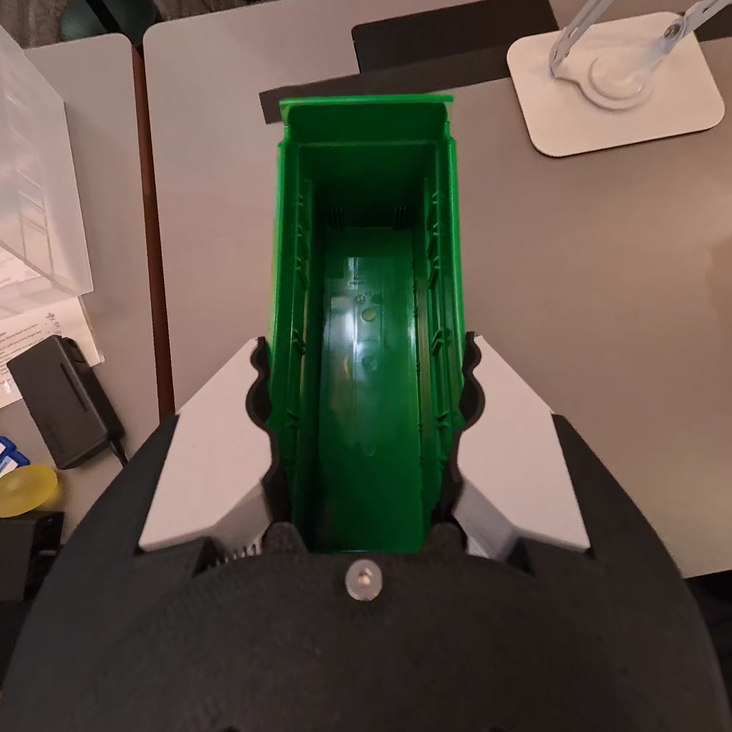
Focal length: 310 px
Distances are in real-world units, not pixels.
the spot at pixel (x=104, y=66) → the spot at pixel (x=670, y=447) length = 79.2 centimetres.
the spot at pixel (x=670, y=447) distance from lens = 30.5 centimetres.
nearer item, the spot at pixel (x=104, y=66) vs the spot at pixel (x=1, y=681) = The spot at pixel (x=1, y=681).
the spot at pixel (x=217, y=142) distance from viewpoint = 37.6 centimetres.
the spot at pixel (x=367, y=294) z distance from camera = 23.5 centimetres.
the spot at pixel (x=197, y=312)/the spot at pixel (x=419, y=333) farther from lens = The spot at pixel (x=197, y=312).
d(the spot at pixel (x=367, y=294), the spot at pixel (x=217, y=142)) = 31.8 centimetres.
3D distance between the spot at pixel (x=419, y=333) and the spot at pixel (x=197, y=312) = 25.8 centimetres.
